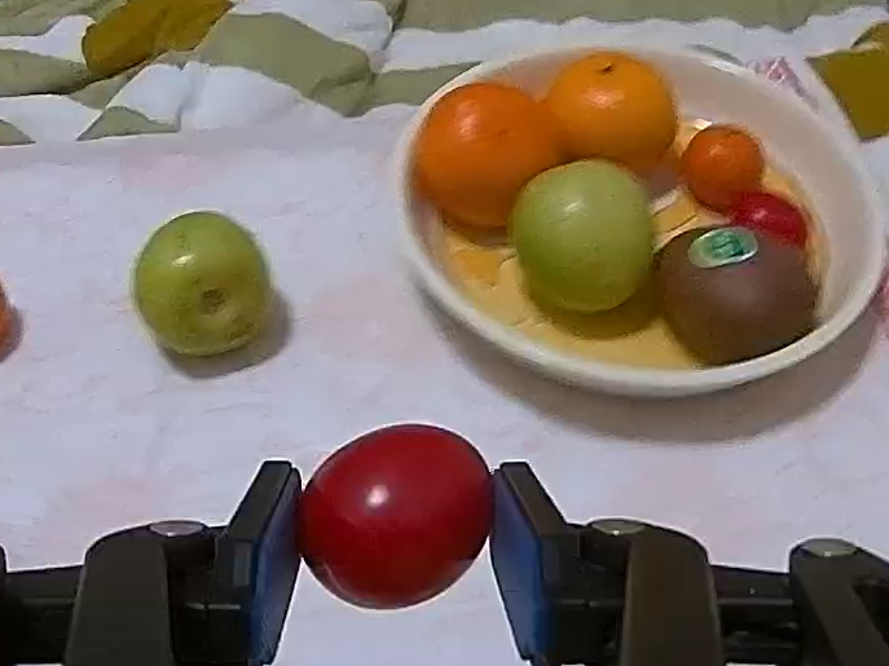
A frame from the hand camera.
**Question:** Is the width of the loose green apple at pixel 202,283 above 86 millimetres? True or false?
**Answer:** False

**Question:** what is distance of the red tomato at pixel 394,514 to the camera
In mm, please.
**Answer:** 128 millimetres

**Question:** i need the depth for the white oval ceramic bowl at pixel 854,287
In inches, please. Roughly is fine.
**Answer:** 13 inches

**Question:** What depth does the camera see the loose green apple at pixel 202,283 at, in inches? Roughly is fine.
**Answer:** 13 inches

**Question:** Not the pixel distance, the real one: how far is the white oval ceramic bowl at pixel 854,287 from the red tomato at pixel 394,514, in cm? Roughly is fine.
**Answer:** 26 centimetres

